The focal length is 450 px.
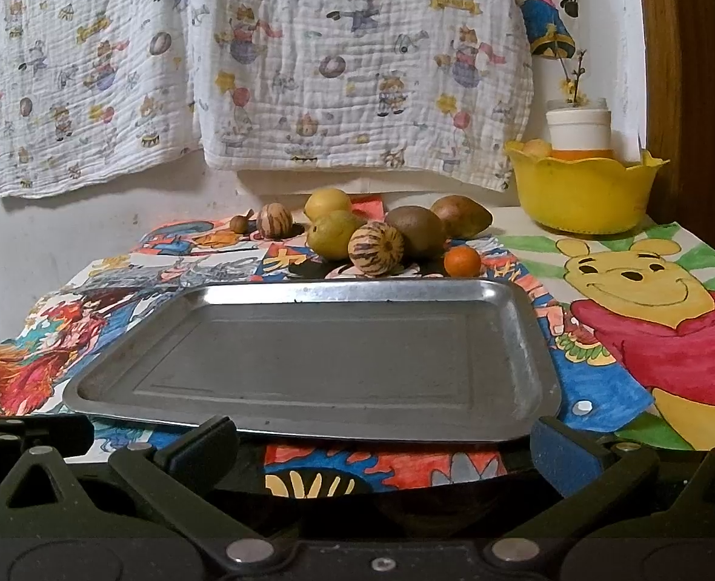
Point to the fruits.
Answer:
[375,248]

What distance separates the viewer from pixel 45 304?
413 millimetres

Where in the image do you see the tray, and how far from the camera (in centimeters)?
[318, 359], 30.0 centimeters

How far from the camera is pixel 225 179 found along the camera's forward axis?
666mm

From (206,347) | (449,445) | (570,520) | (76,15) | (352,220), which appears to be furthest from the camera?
(76,15)

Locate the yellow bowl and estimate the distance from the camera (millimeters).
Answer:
(581, 192), 452 millimeters

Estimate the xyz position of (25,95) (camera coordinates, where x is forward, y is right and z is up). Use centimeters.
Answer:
(59.4, -59.8, 35.4)

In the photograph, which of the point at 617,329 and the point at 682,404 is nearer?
the point at 682,404

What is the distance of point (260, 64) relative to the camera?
1.834 feet

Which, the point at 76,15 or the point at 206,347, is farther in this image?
the point at 76,15

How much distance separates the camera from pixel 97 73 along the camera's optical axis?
1.938 feet

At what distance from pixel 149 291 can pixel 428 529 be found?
1.209 feet

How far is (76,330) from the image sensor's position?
37.6 centimetres

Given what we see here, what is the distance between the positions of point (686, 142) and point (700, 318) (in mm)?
302

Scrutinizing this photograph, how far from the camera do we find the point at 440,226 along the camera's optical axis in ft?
1.497

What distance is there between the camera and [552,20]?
53.1cm

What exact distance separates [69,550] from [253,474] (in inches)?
6.39

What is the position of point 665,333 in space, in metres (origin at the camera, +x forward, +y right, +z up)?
(0.285, 0.232, -0.030)

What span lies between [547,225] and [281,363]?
383mm

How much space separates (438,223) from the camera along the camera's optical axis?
455mm
